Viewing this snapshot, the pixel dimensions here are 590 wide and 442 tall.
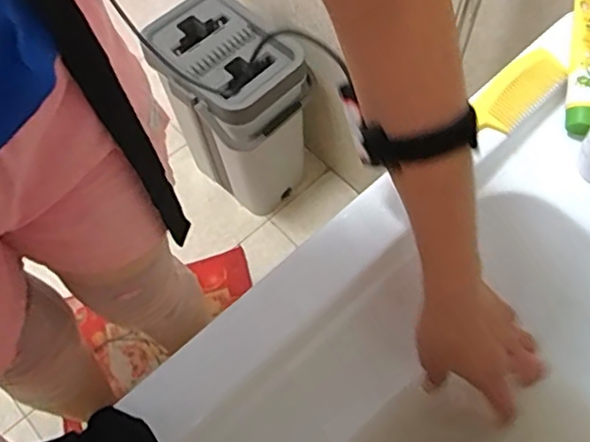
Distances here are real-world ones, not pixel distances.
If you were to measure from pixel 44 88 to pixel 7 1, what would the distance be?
6.4 centimetres

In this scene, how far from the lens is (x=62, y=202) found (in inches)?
22.07

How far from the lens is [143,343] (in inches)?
48.82

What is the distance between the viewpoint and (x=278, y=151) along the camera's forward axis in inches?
49.36

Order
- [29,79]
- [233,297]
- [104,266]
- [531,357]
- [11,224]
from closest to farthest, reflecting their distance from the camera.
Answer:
1. [29,79]
2. [531,357]
3. [11,224]
4. [104,266]
5. [233,297]

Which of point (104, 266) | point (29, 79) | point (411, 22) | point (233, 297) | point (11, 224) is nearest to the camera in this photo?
point (411, 22)

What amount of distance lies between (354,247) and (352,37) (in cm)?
19.5

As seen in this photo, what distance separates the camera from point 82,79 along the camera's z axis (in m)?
0.47

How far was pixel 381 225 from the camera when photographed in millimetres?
487

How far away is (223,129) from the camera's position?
41.11 inches

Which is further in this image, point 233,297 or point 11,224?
point 233,297

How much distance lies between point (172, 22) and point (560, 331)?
0.85 meters

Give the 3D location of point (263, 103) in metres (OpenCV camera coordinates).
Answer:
(-0.050, -0.210, 1.060)

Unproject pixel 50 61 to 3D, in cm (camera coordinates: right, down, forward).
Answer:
(-16.4, -11.2, 43.4)

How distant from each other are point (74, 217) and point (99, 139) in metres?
0.10

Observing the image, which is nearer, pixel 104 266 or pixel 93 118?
pixel 93 118

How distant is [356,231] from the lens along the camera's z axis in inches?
19.21

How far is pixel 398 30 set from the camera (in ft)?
1.05

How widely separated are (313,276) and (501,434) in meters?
0.23

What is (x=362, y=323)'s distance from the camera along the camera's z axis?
52.9cm

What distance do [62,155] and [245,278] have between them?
2.655ft

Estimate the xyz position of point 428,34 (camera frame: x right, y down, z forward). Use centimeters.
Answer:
(7.6, -10.6, 32.4)
